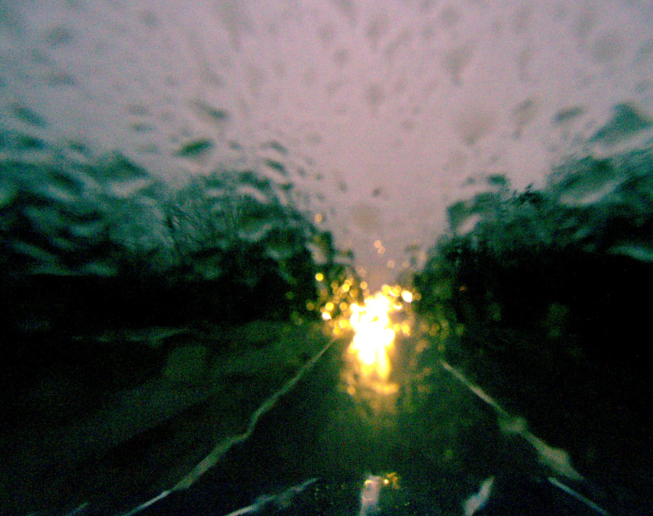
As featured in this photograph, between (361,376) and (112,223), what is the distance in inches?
1706

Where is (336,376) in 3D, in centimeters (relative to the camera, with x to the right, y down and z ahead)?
(25, 271, 771)

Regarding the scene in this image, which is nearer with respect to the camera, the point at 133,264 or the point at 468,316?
the point at 468,316

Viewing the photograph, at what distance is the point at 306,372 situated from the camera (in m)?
8.35

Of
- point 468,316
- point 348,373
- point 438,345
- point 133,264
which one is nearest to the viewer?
point 348,373

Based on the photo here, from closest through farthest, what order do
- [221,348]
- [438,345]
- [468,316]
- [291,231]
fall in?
[438,345], [221,348], [468,316], [291,231]

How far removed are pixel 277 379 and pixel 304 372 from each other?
2.23ft

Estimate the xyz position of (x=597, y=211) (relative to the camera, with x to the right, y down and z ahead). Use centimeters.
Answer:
(2048, -358, 2415)

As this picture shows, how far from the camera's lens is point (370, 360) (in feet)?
32.0

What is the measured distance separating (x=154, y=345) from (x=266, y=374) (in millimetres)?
9698

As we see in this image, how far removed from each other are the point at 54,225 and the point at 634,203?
47781 mm

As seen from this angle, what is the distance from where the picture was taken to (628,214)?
20374mm

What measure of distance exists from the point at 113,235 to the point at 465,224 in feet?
132

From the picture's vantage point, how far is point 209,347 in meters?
15.5

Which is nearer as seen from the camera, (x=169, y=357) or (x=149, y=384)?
(x=149, y=384)

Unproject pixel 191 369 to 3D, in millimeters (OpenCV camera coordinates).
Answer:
(-3630, 3098, 9819)

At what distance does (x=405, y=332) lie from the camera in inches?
670

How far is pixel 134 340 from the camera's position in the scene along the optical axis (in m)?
20.5

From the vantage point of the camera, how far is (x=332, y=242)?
63.1m

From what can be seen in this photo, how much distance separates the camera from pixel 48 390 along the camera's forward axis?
8.44 m

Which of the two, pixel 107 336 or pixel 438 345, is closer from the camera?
pixel 438 345

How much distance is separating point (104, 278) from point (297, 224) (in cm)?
2031

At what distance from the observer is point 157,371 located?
9.88m
